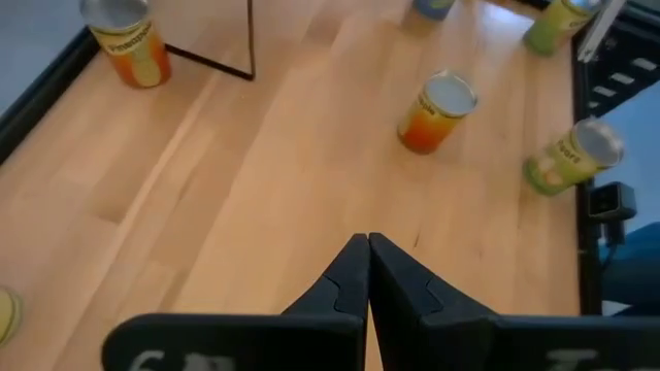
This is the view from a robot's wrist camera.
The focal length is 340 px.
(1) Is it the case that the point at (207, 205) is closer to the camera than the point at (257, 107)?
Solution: Yep.
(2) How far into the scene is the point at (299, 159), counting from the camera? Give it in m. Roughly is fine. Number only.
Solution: 0.44
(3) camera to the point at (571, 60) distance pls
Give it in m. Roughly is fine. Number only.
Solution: 0.62
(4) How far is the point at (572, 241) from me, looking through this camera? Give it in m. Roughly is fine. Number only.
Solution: 0.47
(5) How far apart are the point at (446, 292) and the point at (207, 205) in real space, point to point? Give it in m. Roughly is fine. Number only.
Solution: 0.37
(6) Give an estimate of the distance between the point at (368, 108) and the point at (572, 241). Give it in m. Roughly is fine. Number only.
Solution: 0.35
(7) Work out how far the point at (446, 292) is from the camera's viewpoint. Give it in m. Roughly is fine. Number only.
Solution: 0.07
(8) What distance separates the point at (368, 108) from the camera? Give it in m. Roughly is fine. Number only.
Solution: 0.49
